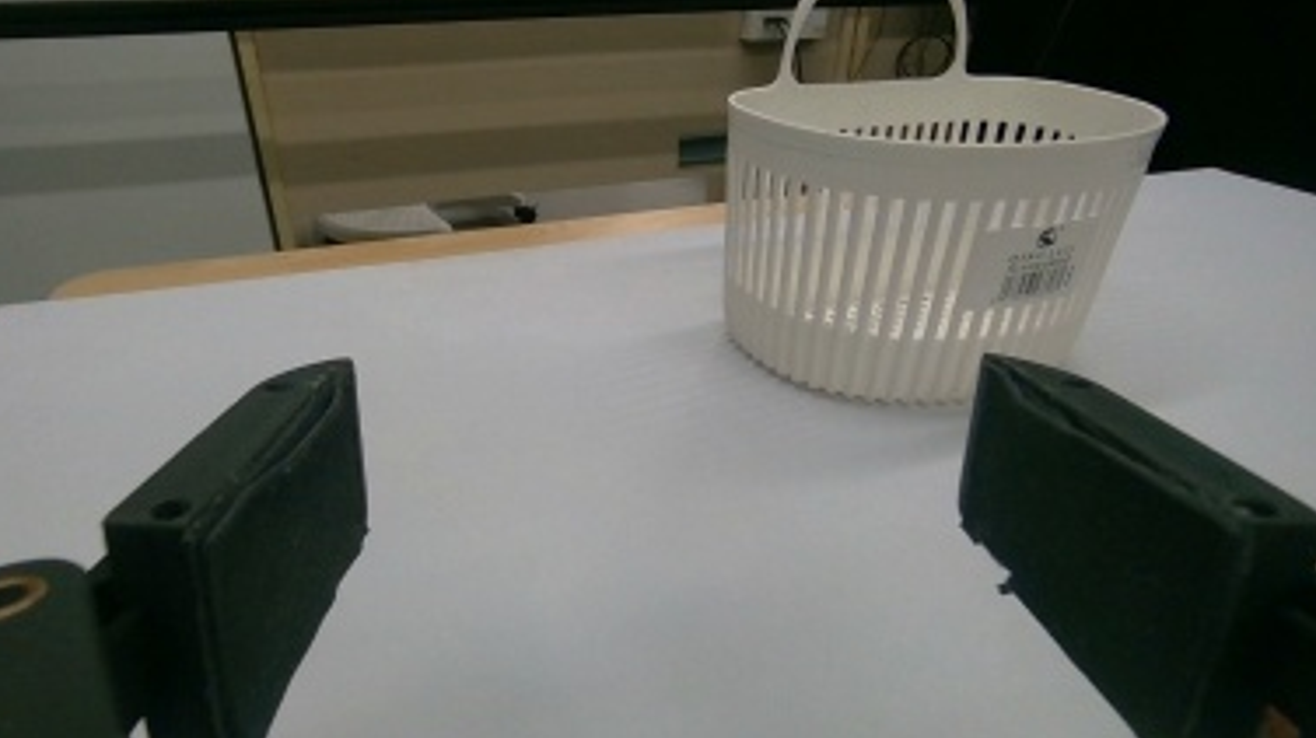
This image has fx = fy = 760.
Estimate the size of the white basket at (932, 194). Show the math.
Physical span ~ 15.6 cm
Edge pixels: (751, 92), (1082, 321)
Span in pixels = sqrt((1082 - 751)**2 + (321 - 92)**2) = 402 px
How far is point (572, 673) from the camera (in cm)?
18.6
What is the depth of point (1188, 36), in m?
1.302
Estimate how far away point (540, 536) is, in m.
0.229
